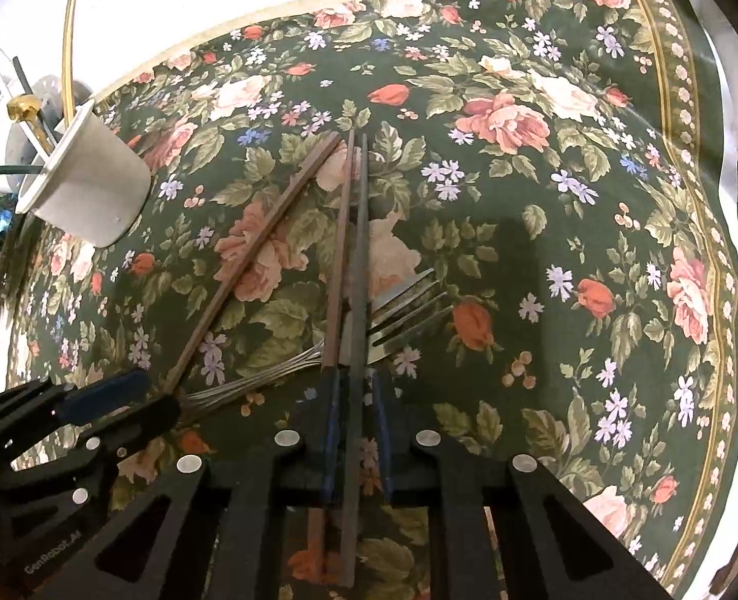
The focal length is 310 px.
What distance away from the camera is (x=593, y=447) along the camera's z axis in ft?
0.336

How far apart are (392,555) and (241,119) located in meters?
0.286

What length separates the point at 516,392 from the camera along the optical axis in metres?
0.112

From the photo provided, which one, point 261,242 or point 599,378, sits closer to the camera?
point 599,378

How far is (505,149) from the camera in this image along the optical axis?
14.7 cm

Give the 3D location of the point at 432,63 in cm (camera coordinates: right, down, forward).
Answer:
(5.0, -17.6, 18.2)

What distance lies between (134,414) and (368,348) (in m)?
0.108

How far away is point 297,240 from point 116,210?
0.494ft

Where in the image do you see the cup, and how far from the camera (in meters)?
[91, 189], 0.138 meters

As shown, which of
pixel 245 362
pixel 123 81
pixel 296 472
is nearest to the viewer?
pixel 296 472

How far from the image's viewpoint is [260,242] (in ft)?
0.519

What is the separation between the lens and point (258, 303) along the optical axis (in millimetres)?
149

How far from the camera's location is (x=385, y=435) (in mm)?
82

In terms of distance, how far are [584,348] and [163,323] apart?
219mm

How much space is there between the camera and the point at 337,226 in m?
0.151

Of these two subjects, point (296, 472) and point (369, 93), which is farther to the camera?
point (369, 93)

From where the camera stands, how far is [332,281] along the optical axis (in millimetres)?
143

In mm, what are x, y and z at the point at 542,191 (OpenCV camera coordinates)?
(88, -54, 135)
